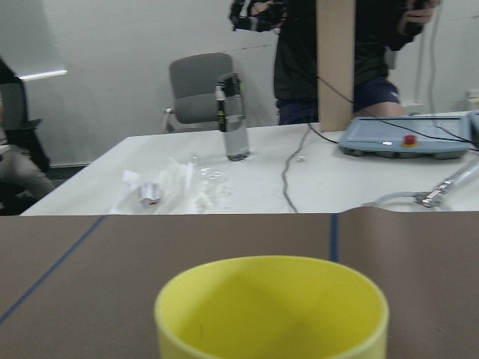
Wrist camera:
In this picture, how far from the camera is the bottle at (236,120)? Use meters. Roughly 0.965 m.
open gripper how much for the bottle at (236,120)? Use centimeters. Roughly 7.3 cm.
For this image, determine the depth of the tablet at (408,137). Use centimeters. Roughly 84.6 cm.
